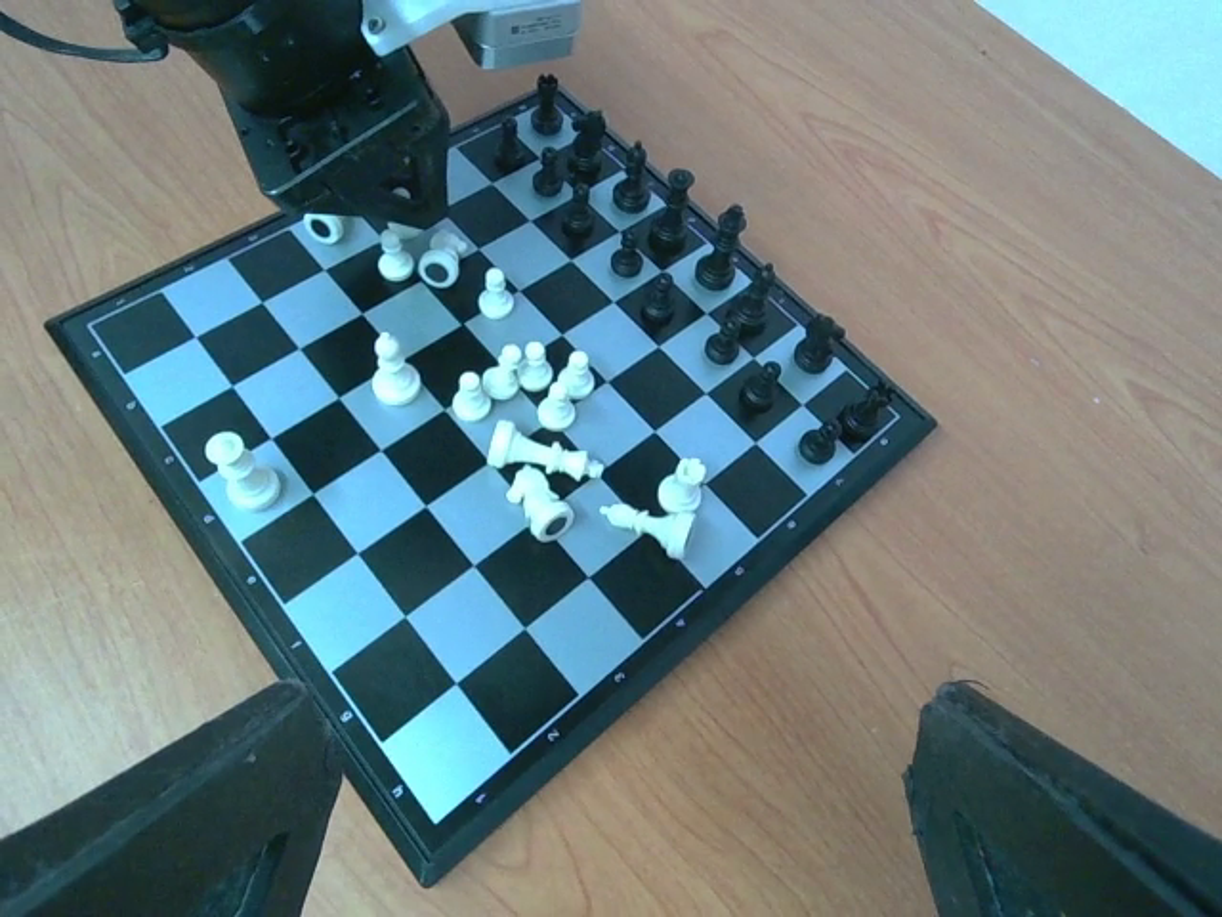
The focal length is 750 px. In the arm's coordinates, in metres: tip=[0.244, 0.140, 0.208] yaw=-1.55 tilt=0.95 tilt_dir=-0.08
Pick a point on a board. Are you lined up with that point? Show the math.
Board: at (464, 648)
Going straight down, the gripper lands at: (548, 807)
Gap right in the picture ≈ -0.034 m
Gap up in the picture ≈ 0.053 m
Picture right, in the arm's axes = (cos(yaw), sin(yaw)) = (cos(-1.55), sin(-1.55)) = (0.021, -1.000)
Picture up, in the arm's axes = (-sin(yaw), cos(yaw)) = (1.000, 0.021)
Move = gap right * picture right + gap up * picture up = -0.034 * (0.021, -1.000) + 0.053 * (1.000, 0.021) = (0.052, 0.035) m
Target = tip + move = (0.244, 0.140) + (0.052, 0.035) = (0.296, 0.175) m
Distance to move = sqrt(0.052^2 + 0.035^2) = 0.063 m
Lined up (within 0.02 m)? 0.063 >= 0.02, so no
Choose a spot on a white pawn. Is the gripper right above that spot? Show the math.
White pawn: at (252, 486)
Going straight down, the gripper lands at: (548, 807)
Gap right in the picture ≈ -0.118 m
Gap up in the picture ≈ 0.106 m
Picture right, in the arm's axes = (cos(yaw), sin(yaw)) = (cos(-1.55), sin(-1.55)) = (0.021, -1.000)
Picture up, in the arm's axes = (-sin(yaw), cos(yaw)) = (1.000, 0.021)
Move = gap right * picture right + gap up * picture up = -0.118 * (0.021, -1.000) + 0.106 * (1.000, 0.021) = (0.104, 0.120) m
Target = tip + move = (0.244, 0.140) + (0.104, 0.120) = (0.348, 0.260) m
Distance to move = sqrt(0.104^2 + 0.120^2) = 0.159 m
Lined up (within 0.02 m)? 0.159 >= 0.02, so no
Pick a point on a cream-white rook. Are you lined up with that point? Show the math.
Cream-white rook: at (510, 447)
Going straight down, the gripper lands at: (548, 807)
Gap right in the picture ≈ -0.022 m
Gap up in the picture ≈ 0.128 m
Picture right, in the arm's axes = (cos(yaw), sin(yaw)) = (cos(-1.55), sin(-1.55)) = (0.021, -1.000)
Picture up, in the arm's axes = (-sin(yaw), cos(yaw)) = (1.000, 0.021)
Move = gap right * picture right + gap up * picture up = -0.022 * (0.021, -1.000) + 0.128 * (1.000, 0.021) = (0.128, 0.025) m
Target = tip + move = (0.244, 0.140) + (0.128, 0.025) = (0.372, 0.165) m
Distance to move = sqrt(0.128^2 + 0.025^2) = 0.130 m
Lined up (within 0.02 m)? 0.130 >= 0.02, so no
